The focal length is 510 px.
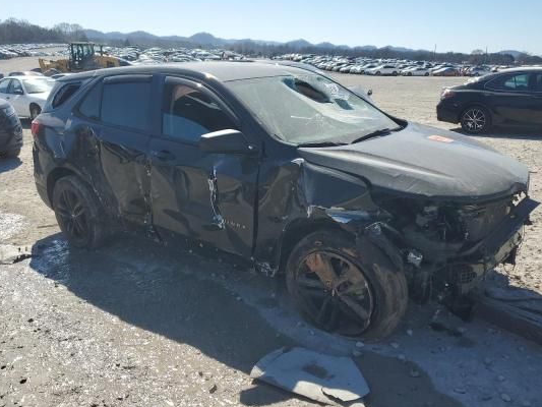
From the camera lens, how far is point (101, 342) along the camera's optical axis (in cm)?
356

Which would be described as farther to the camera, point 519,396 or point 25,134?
point 25,134

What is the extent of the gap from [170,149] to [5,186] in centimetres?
472

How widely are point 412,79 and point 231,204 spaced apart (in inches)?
1653

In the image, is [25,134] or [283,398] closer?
[283,398]

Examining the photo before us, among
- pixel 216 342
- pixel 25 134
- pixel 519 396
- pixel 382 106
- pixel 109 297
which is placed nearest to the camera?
pixel 519 396

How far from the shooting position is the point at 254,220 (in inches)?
141

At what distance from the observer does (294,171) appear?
334 centimetres

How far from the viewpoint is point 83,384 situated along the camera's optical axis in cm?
312

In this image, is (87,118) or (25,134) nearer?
(87,118)

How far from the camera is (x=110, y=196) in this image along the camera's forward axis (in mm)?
4608

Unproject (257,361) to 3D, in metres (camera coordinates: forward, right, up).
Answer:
(3.26, -0.08, -1.00)

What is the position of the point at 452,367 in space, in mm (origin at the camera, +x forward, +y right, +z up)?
(3144, 1118, -1014)

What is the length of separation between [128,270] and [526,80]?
9458mm

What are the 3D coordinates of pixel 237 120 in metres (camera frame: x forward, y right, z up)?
(3.63, -0.24, 0.59)

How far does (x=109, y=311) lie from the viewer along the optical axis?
13.0ft

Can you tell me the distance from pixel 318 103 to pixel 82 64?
3137 centimetres

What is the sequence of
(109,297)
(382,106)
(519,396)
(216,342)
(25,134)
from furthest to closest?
(382,106), (25,134), (109,297), (216,342), (519,396)

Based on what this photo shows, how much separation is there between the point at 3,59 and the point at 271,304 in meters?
83.1

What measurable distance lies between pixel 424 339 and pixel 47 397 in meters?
2.38

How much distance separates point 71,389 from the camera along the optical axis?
307 centimetres

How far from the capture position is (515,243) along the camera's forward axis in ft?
11.5

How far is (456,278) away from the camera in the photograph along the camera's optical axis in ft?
10.2
